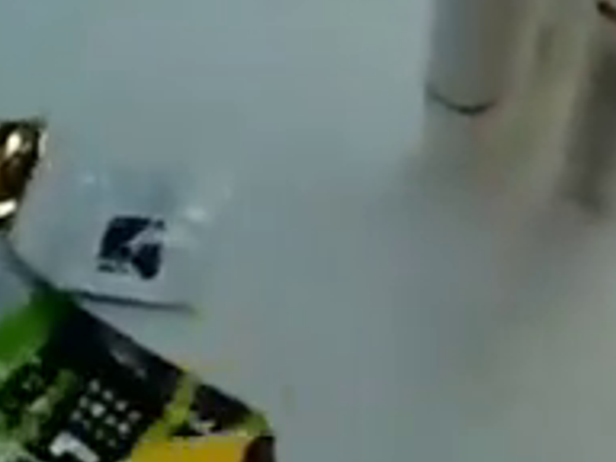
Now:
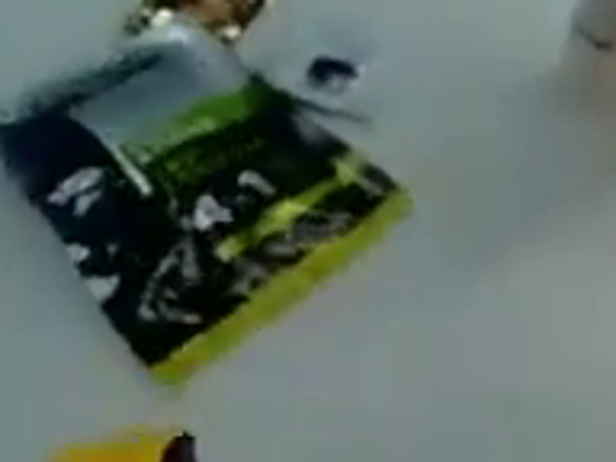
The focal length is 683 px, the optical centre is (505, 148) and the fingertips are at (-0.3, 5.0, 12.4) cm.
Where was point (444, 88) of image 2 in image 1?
[286, 218]
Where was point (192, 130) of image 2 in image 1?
out of view
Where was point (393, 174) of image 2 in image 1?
[236, 393]
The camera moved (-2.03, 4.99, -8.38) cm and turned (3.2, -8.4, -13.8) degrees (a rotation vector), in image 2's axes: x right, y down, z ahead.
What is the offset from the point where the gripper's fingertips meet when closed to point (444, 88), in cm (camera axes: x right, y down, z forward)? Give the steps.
In image 1: (286, 218)
Lens distortion: small
Corrected for the turn = (286, 218) rotated by (-3.2, 8.4, 13.8) degrees = (376, 212)
Disparity in y = 212 - 88 = 124 px
Pixels from centre = 212 - 148 = 64 px
Depth = (focal length * move down - pixels from centre * move ahead) / disparity = (683 * 4.99 - 64 * (-8.38)) / 124 = (3408.17 - (-536.32)) / 124 = 3944.49 / 124 = 31.8 cm
Right of the camera = (x - centre x) * depth / focal length = (444 - 505) * 31.8 / 683 = -2.8 cm
Down from the camera = (y - centre y) * depth / focal length = (88 - 148) * 31.8 / 683 = -2.8 cm
Offset = (right, down, depth) - fingertips = (-2.8, -2.8, 31.8) - (-0.3, 5.0, 12.4) = (-2.5, -7.8, 19.4) cm
If I closed now, would that point be between the fingertips? no
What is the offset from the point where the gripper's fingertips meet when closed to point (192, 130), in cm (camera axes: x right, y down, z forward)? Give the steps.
In image 1: out of view, so can't triangulate
Depth ≈ 25.2 cm
Right of the camera ≈ -12.5 cm
Down from the camera ≈ -0.7 cm
Offset = (right, down, depth) - fingertips = (-12.5, -0.7, 25.2) - (-0.3, 5.0, 12.4) = (-12.2, -5.7, 12.8) cm
If I closed now, would that point be between the fingertips? no
